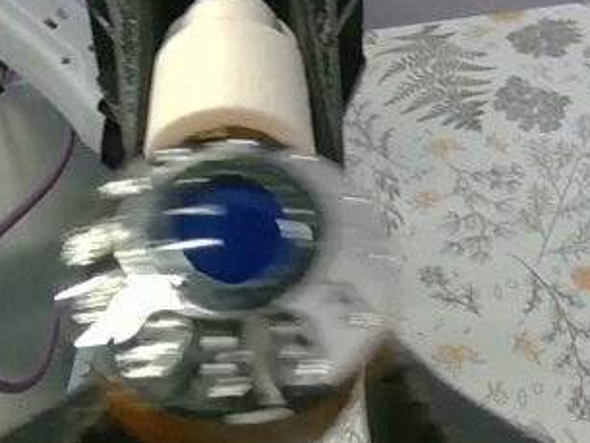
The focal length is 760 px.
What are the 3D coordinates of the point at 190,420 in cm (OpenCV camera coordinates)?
(-1.1, 2.1, 7.9)

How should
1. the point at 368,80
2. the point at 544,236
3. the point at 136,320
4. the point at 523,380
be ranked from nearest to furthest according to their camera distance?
the point at 136,320 < the point at 523,380 < the point at 544,236 < the point at 368,80

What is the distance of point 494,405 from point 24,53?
356mm

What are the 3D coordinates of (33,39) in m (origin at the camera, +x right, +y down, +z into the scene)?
(-0.159, -0.110, 0.460)

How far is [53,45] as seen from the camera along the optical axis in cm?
46.1

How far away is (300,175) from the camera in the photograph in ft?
0.300

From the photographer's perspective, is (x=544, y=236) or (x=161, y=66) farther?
(x=544, y=236)

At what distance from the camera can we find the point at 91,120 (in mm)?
460

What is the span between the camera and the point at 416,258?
1.739 ft

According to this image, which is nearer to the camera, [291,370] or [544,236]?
[291,370]

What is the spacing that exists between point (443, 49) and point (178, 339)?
646 millimetres

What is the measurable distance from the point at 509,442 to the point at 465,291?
1.389 feet

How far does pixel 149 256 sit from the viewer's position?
0.268ft

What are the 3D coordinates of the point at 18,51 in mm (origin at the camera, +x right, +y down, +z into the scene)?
(-172, -106, 471)

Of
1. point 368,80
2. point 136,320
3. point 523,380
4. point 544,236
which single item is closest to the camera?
point 136,320

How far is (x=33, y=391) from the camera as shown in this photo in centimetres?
50.7

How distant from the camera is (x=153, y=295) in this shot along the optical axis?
8.0 centimetres

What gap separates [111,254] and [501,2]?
0.758m

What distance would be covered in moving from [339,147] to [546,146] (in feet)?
1.444

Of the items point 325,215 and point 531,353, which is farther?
point 531,353

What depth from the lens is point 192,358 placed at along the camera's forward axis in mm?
79

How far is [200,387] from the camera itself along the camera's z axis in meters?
0.078

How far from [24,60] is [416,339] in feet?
0.995
